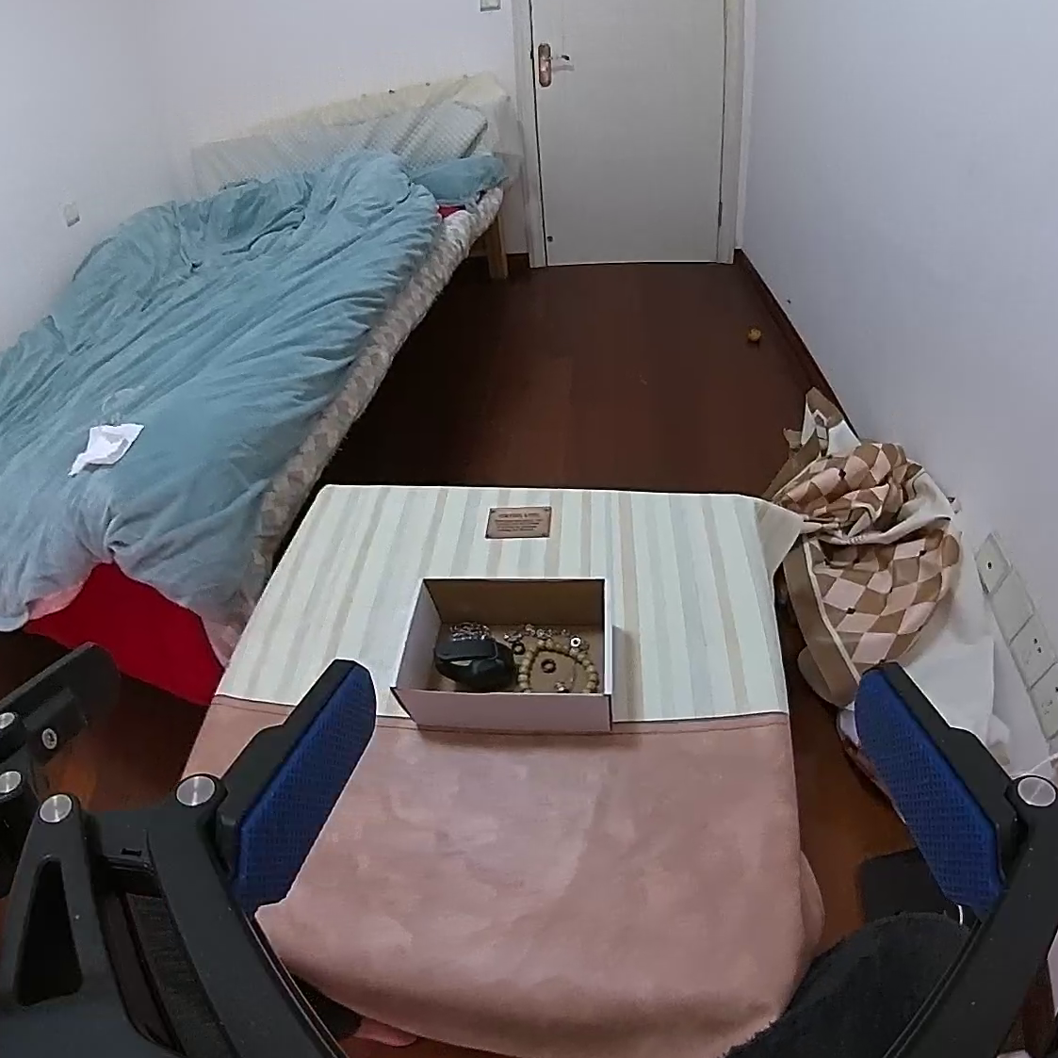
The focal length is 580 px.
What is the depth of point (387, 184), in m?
1.468
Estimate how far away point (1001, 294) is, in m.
0.732
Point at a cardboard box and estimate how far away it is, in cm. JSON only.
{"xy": [568, 606], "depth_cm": 54.0}
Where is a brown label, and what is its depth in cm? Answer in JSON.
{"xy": [511, 520], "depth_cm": 67.4}
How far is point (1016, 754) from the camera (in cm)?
68.6
